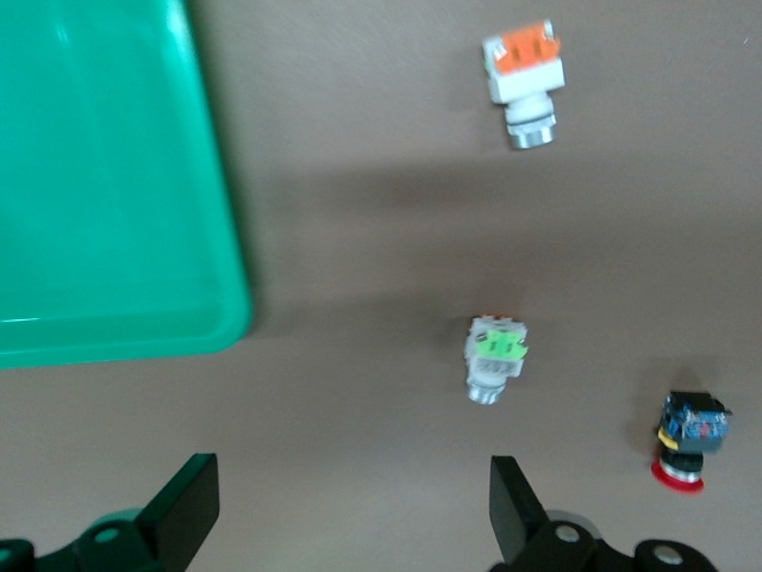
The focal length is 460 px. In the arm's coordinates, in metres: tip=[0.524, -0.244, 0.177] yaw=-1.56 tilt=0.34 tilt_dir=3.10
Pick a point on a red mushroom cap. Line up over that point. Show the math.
Red mushroom cap: pixel (680, 483)
Where the gripper would land: (373, 271)
Error right in the picture ≈ 0.243 m
Error up in the picture ≈ -0.174 m
Picture right, in the arm's axes = (cos(yaw), sin(yaw)) = (cos(-1.56), sin(-1.56)) = (0.011, -1.000)
Picture up, in the arm's axes = (-sin(yaw), cos(yaw)) = (1.000, 0.011)
Move = error right · picture right + error up · picture up = 0.243 · (0.011, -1.000) + (-0.174) · (1.000, 0.011) = (-0.171, -0.245) m
Target = tip + move = (0.524, -0.244) + (-0.171, -0.245) = (0.353, -0.489) m
Distance to move = √((-0.171)² + (-0.245)²) = 0.299 m
Lined up to begin with (within 0.02 m)? 0.299 ≥ 0.02, so no
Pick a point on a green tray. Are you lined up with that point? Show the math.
Green tray: pixel (120, 346)
Where the gripper would land: (373, 271)
Error right in the picture ≈ -0.180 m
Error up in the picture ≈ -0.041 m
Picture right, in the arm's axes = (cos(yaw), sin(yaw)) = (cos(-1.56), sin(-1.56)) = (0.011, -1.000)
Picture up, in the arm's axes = (-sin(yaw), cos(yaw)) = (1.000, 0.011)
Move = error right · picture right + error up · picture up = -0.180 · (0.011, -1.000) + (-0.041) · (1.000, 0.011) = (-0.043, 0.180) m
Target = tip + move = (0.524, -0.244) + (-0.043, 0.180) = (0.481, -0.064) m
Distance to move = √((-0.043)² + 0.180²) = 0.185 m
Lined up (within 0.02 m)? 0.185 ≥ 0.02, so no
